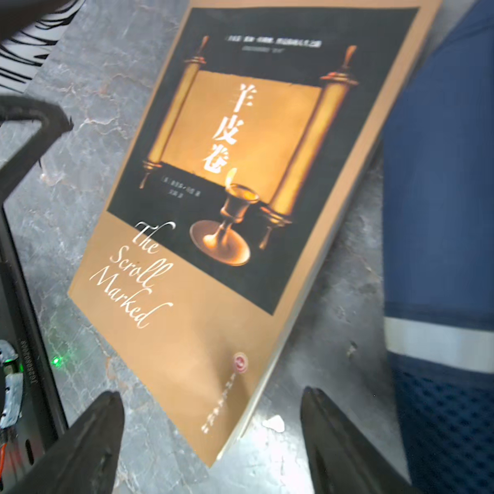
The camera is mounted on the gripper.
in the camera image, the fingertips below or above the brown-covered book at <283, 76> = below
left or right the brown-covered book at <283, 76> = right
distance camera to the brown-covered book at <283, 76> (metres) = 0.144
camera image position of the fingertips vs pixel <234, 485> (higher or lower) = higher
